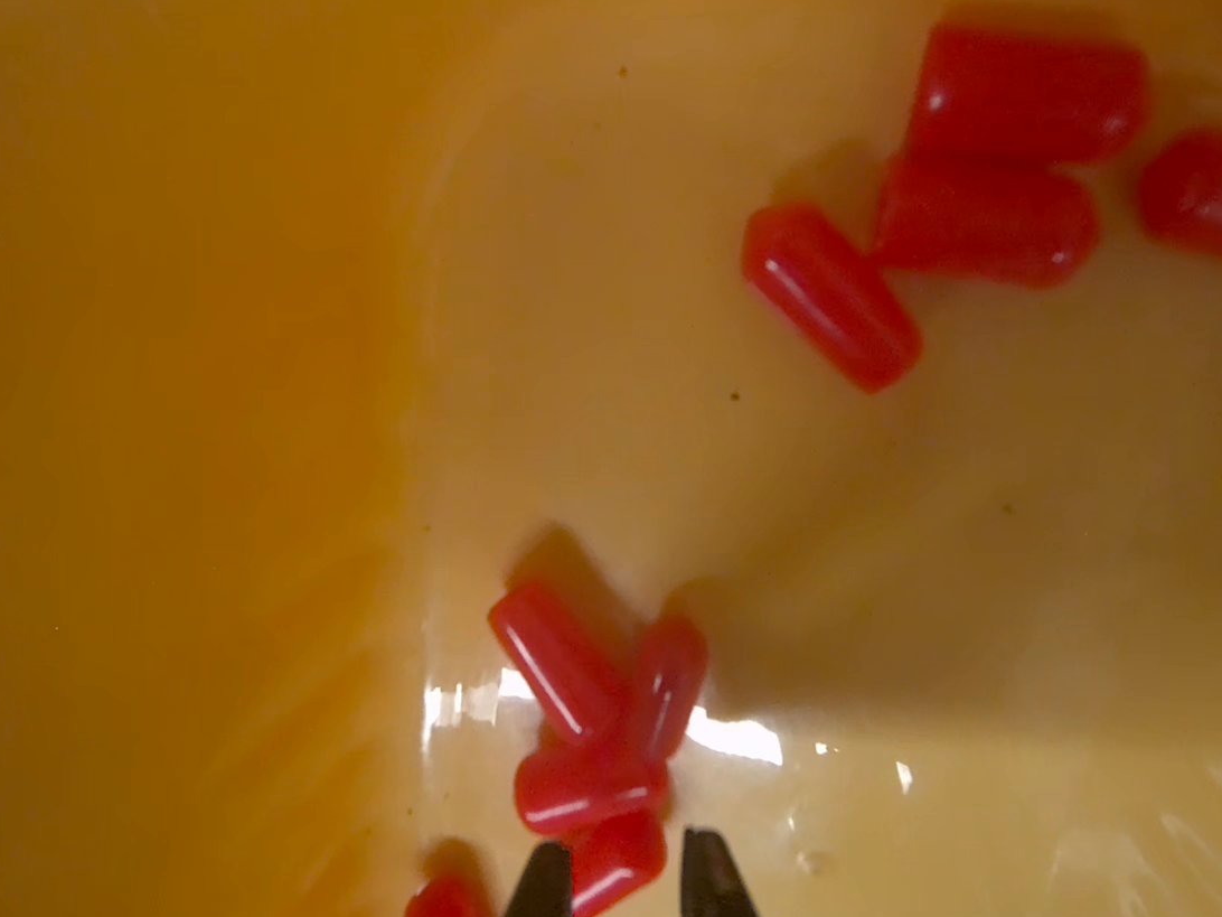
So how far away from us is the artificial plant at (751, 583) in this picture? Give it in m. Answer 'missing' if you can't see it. missing
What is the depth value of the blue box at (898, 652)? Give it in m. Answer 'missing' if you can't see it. missing
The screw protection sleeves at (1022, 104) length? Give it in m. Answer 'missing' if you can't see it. 0.024
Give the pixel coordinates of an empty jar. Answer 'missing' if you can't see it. missing
